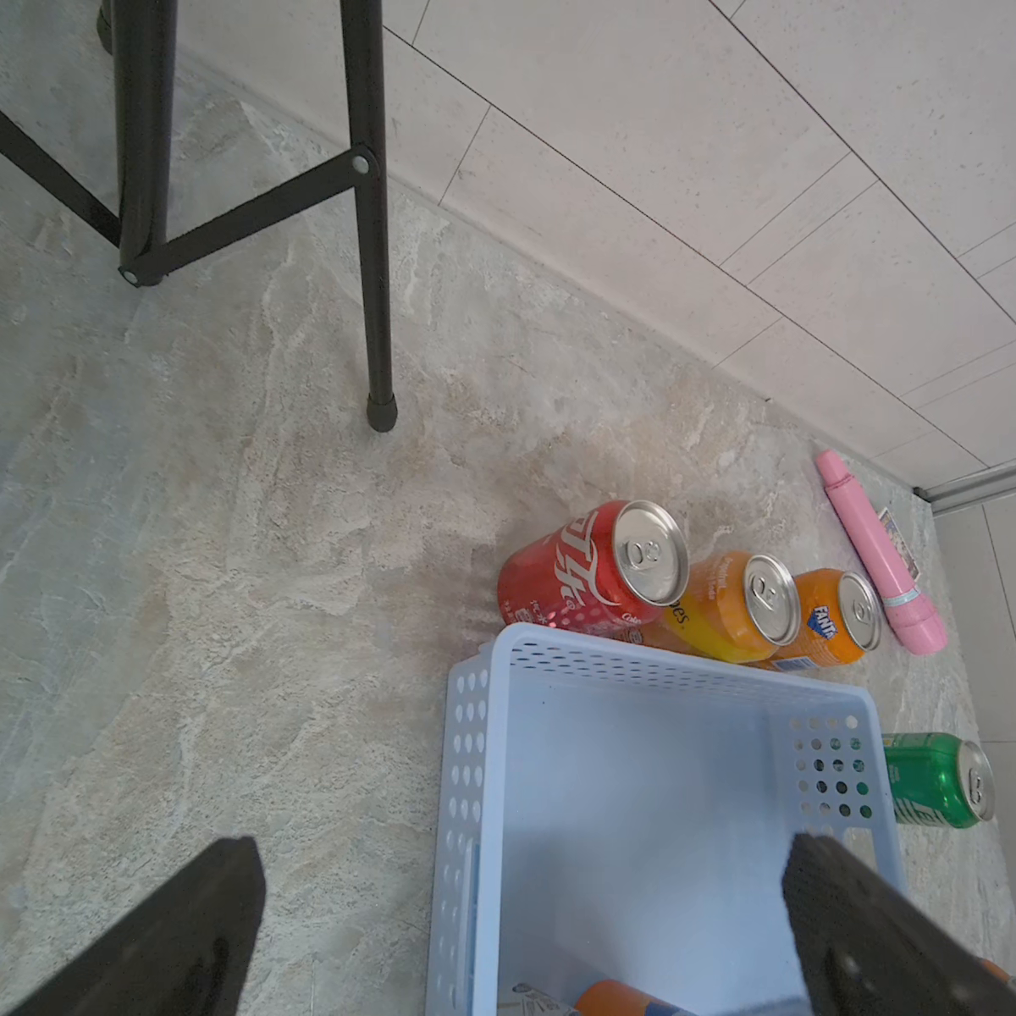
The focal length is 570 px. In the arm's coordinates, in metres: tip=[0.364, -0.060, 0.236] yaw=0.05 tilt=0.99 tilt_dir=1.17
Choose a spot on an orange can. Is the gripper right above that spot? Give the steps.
Orange can: pixel (841, 629)
Going straight down, the gripper lands at: (266, 808)
Gap right in the image: about 0.321 m
Gap up in the image: about 0.095 m
Image right, in the arm's axes = (cos(yaw), sin(yaw)) = (cos(0.05), sin(0.05)) = (0.999, 0.050)
Image up, in the arm's axes = (-sin(yaw), cos(yaw)) = (-0.050, 0.999)
Move = gap right * image right + gap up * image up = 0.321 * (0.999, 0.050) + 0.095 * (-0.050, 0.999) = (0.316, 0.111) m
Goal = tip + move = (0.364, -0.060) + (0.316, 0.111) = (0.680, 0.051) m
Length of the move = sqrt(0.316^2 + 0.111^2) = 0.335 m
Lined up (within 0.02 m)? 0.335 >= 0.02, so no
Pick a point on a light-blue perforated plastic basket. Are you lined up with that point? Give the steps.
Light-blue perforated plastic basket: pixel (637, 770)
Going straight down, the gripper lands at: (266, 808)
Gap right in the image: about 0.233 m
Gap up in the image: about 0.014 m
Image right, in the arm's axes = (cos(yaw), sin(yaw)) = (cos(0.05), sin(0.05)) = (0.999, 0.050)
Image up, in the arm's axes = (-sin(yaw), cos(yaw)) = (-0.050, 0.999)
Move = gap right * image right + gap up * image up = 0.233 * (0.999, 0.050) + 0.014 * (-0.050, 0.999) = (0.232, 0.026) m
Goal = tip + move = (0.364, -0.060) + (0.232, 0.026) = (0.596, -0.034) m
Length of the move = sqrt(0.232^2 + 0.026^2) = 0.233 m
Lined up (within 0.02 m)? 0.233 >= 0.02, so no
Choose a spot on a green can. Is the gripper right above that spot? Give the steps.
Green can: pixel (942, 785)
Going straight down, the gripper lands at: (266, 808)
Gap right in the image: about 0.434 m
Gap up in the image: about 0.004 m
Image right, in the arm's axes = (cos(yaw), sin(yaw)) = (cos(0.05), sin(0.05)) = (0.999, 0.050)
Image up, in the arm's axes = (-sin(yaw), cos(yaw)) = (-0.050, 0.999)
Move = gap right * image right + gap up * image up = 0.434 * (0.999, 0.050) + 0.004 * (-0.050, 0.999) = (0.433, 0.026) m
Goal = tip + move = (0.364, -0.060) + (0.433, 0.026) = (0.797, -0.034) m
Length of the move = sqrt(0.433^2 + 0.026^2) = 0.434 m
Lined up (within 0.02 m)? 0.434 >= 0.02, so no
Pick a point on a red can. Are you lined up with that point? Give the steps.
Red can: pixel (598, 580)
Going straight down, the gripper lands at: (266, 808)
Gap right in the image: about 0.123 m
Gap up in the image: about 0.097 m
Image right, in the arm's axes = (cos(yaw), sin(yaw)) = (cos(0.05), sin(0.05)) = (0.999, 0.050)
Image up, in the arm's axes = (-sin(yaw), cos(yaw)) = (-0.050, 0.999)
Move = gap right * image right + gap up * image up = 0.123 * (0.999, 0.050) + 0.097 * (-0.050, 0.999) = (0.118, 0.103) m
Goal = tip + move = (0.364, -0.060) + (0.118, 0.103) = (0.482, 0.043) m
Length of the move = sqrt(0.118^2 + 0.103^2) = 0.157 m
Lined up (within 0.02 m)? 0.157 >= 0.02, so no
